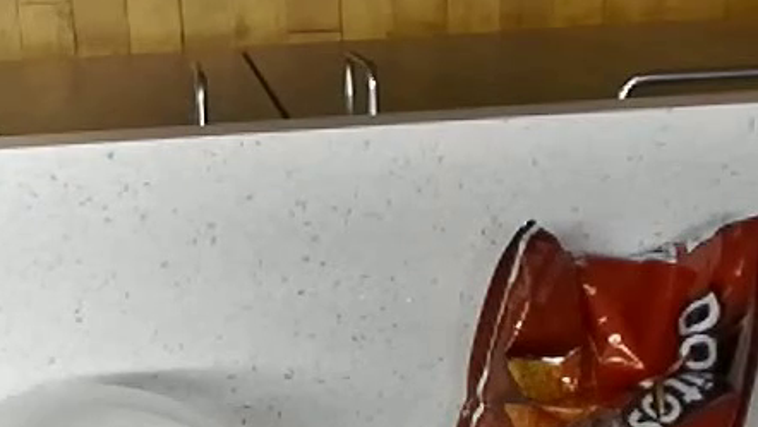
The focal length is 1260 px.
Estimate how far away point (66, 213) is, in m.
0.549
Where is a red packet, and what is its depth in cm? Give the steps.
Position in the image: (619, 338)
Edge pixels: (478, 323), (752, 381)
Apparent size = sqrt((752 - 478)^2 + (381 - 323)^2) = 280 px
Actual size ≈ 11.2 cm
Distance = focal length * actual size / apparent size = 1260 * 11.2 / 280 = 50.4 cm
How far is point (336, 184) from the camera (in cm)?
55.1
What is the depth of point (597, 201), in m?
0.559
